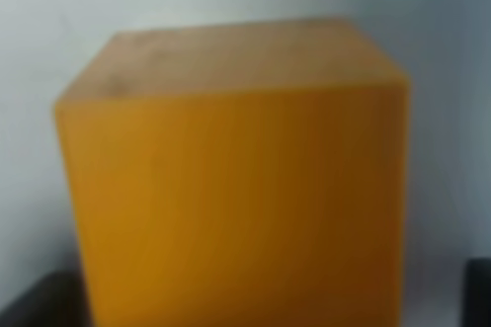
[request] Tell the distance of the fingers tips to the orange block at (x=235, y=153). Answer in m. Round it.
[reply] 0.05 m
